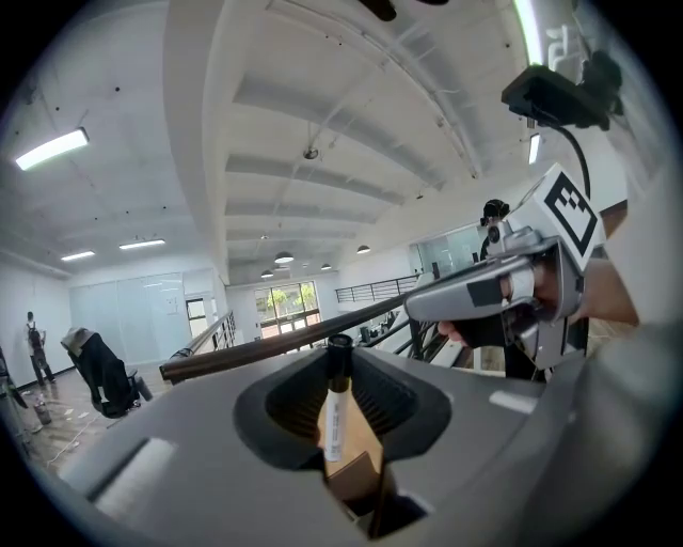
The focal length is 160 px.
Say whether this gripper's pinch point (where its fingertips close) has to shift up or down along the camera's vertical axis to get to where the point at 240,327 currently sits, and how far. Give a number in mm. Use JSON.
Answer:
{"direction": "down", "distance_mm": 2040}

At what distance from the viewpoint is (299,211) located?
14.151 ft

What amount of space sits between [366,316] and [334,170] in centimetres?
333.5

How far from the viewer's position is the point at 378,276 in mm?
6075

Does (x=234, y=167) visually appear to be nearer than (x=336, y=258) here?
Yes

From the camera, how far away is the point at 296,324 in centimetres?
589.7

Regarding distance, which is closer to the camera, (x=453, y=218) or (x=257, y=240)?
(x=453, y=218)

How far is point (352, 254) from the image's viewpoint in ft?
21.776

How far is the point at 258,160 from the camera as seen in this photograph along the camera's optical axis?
92.52 inches

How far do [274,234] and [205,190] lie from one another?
4.333 metres

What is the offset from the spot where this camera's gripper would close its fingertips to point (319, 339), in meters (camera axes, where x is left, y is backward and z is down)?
(0.109, -0.652, 0.277)

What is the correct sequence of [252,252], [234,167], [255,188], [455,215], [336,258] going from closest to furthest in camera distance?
1. [234,167]
2. [255,188]
3. [455,215]
4. [252,252]
5. [336,258]

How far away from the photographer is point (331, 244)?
21.432 feet

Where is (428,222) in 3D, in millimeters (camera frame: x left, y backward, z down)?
(-2849, -4665, -1619)

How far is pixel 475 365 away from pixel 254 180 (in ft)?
14.247

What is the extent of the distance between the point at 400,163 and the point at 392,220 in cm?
277.3

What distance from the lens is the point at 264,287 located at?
19.263 ft

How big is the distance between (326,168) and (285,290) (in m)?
4.522

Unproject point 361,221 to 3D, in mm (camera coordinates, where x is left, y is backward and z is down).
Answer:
(-767, -5603, -1852)

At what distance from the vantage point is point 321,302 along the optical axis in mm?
6303

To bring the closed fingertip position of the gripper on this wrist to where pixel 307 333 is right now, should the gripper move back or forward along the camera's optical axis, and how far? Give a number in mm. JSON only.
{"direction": "forward", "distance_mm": 616}

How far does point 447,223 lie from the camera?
426.9cm

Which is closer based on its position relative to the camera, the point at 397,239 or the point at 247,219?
the point at 247,219

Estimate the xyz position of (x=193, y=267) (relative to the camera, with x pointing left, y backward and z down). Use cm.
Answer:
(417.2, -364.9, -15.3)

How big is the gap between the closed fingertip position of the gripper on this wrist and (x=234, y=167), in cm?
339.9

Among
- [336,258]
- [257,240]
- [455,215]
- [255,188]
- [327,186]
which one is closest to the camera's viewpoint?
[255,188]

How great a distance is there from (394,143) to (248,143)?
2.554 metres
